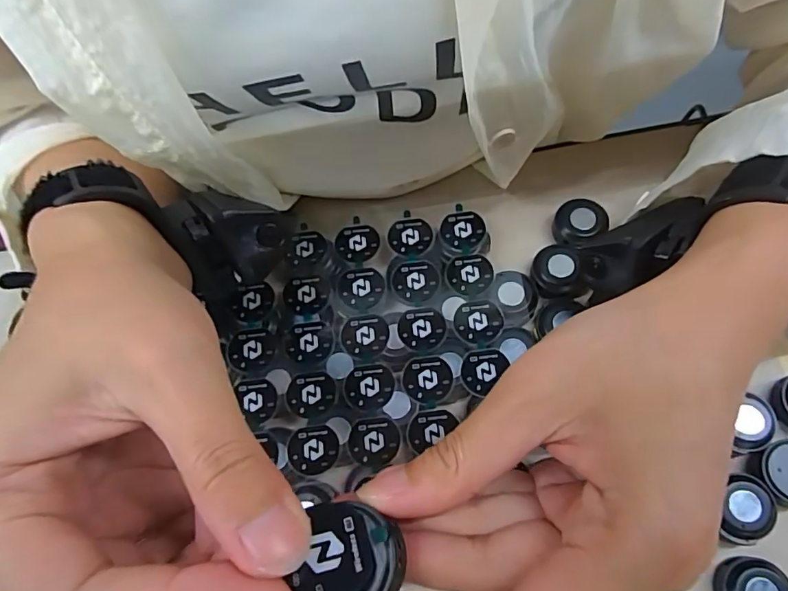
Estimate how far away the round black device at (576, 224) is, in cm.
26.9
